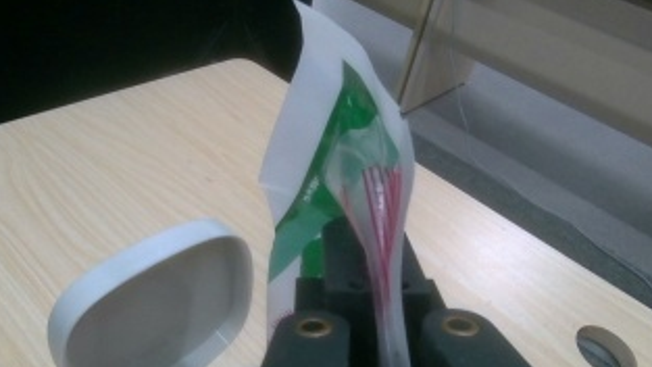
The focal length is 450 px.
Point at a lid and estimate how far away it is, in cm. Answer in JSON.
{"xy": [148, 315], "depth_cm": 15.5}
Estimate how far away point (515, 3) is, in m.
1.408
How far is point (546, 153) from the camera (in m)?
1.852
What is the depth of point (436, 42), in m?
1.667
